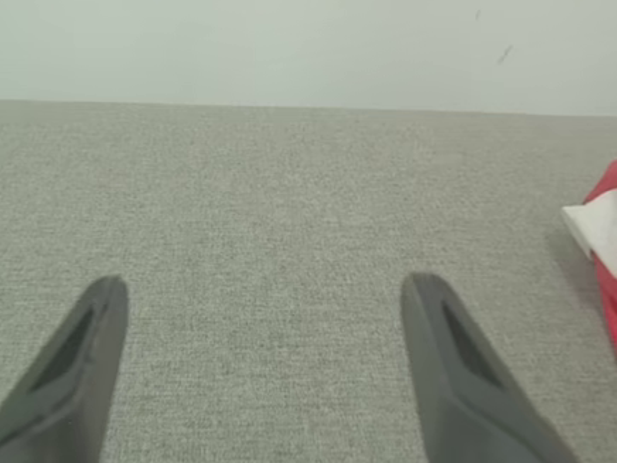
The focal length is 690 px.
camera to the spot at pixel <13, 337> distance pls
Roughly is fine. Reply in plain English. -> Depth: 242 mm.
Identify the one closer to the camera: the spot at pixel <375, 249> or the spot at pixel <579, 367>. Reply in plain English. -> The spot at pixel <579, 367> is in front.
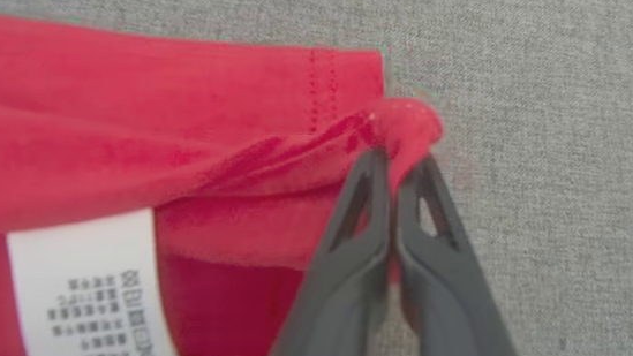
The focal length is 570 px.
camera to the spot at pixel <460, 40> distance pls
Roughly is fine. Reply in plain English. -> Depth: 165 mm.
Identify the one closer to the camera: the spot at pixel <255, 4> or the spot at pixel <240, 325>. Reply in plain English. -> The spot at pixel <240, 325> is in front.
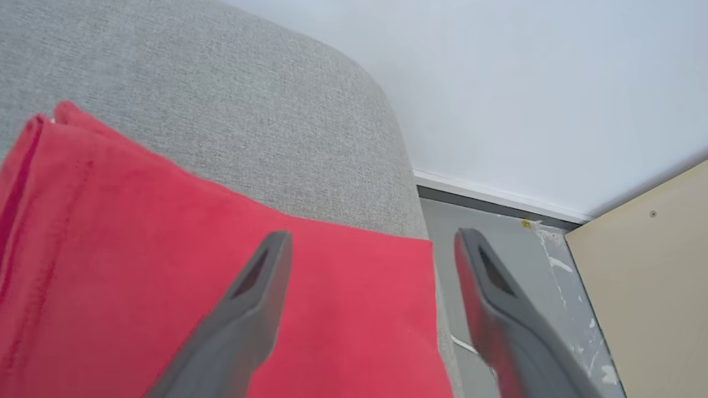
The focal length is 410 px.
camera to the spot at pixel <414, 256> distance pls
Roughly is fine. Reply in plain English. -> Depth: 240 mm.
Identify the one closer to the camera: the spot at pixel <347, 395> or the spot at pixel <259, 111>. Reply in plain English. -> The spot at pixel <347, 395> is in front.
